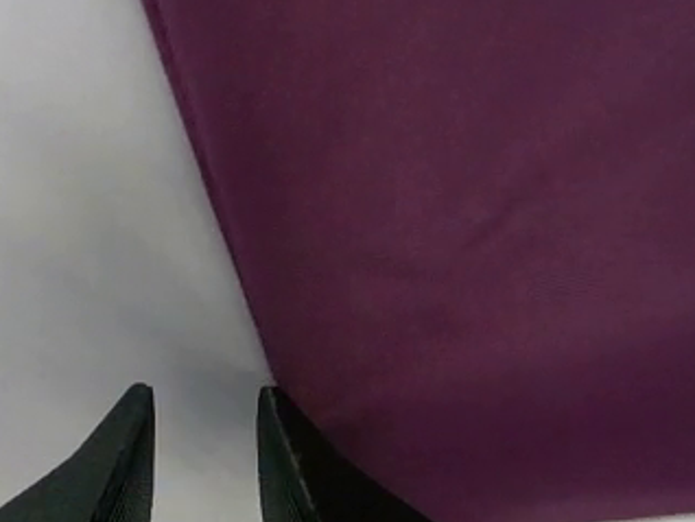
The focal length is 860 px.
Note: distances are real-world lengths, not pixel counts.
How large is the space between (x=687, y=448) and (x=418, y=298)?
51 millimetres

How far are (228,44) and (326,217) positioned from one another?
0.032 metres

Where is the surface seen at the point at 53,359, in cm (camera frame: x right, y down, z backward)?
(-5.5, 1.8, -15.6)

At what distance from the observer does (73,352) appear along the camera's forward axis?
0.509 feet

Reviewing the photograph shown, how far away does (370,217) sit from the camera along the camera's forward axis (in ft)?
0.469

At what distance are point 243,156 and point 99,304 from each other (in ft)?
0.128

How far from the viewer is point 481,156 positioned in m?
0.139

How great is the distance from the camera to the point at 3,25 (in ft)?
0.464

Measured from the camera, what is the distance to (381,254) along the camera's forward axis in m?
0.145

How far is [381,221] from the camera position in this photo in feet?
0.469

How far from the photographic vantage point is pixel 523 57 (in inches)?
5.31

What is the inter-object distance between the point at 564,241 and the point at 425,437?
4.1 centimetres

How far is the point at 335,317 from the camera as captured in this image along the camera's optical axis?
148 millimetres

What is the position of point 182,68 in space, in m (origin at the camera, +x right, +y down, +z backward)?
(-0.027, -0.031, -0.139)

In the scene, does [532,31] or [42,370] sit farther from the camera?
[42,370]

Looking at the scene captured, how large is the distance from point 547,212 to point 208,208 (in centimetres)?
5.5

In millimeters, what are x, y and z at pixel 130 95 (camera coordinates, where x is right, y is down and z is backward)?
(-37, -28, -143)

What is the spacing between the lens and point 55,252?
150 mm
